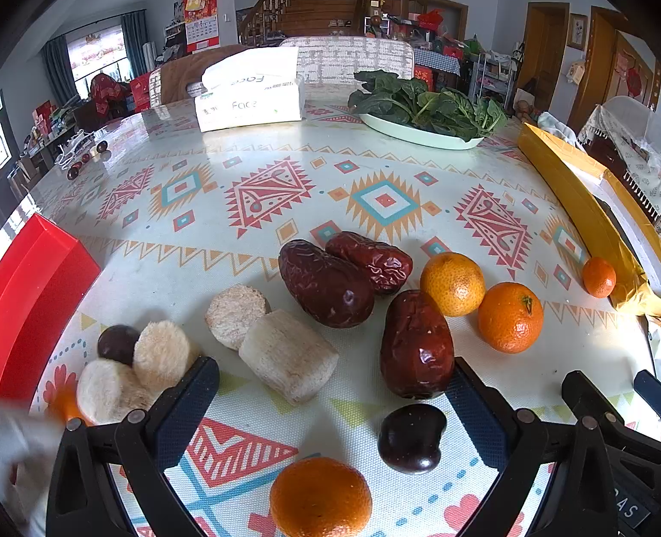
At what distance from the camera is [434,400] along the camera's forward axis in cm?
10.2

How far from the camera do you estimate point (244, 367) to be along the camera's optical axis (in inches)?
4.42

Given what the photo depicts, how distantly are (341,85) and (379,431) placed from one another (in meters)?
0.584

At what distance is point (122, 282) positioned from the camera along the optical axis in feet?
0.470

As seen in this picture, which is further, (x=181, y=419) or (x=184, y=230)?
(x=184, y=230)

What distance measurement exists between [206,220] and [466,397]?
0.630 feet

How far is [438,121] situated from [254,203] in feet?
0.689

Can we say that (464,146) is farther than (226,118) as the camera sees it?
No

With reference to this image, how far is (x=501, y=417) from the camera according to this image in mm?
58

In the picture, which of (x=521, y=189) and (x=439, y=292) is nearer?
(x=439, y=292)

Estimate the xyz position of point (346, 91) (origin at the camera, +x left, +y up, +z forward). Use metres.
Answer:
(-0.030, 0.336, 0.419)

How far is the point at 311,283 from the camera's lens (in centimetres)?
10.9

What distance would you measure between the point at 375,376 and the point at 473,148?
30.5cm

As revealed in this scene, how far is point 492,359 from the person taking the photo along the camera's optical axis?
112mm

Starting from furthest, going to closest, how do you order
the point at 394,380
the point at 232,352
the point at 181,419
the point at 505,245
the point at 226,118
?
1. the point at 226,118
2. the point at 505,245
3. the point at 232,352
4. the point at 394,380
5. the point at 181,419

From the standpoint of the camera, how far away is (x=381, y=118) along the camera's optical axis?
26.1 centimetres

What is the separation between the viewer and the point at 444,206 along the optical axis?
0.189 meters

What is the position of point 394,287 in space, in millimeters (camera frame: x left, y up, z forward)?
(-30, -9, 122)

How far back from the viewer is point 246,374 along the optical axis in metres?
0.110

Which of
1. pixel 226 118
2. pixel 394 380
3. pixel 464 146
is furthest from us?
pixel 226 118

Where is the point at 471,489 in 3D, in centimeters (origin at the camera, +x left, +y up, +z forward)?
(-6.2, -9.6, 7.2)

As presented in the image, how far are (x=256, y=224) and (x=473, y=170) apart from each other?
21.9 cm

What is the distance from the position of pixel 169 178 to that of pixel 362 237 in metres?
0.218
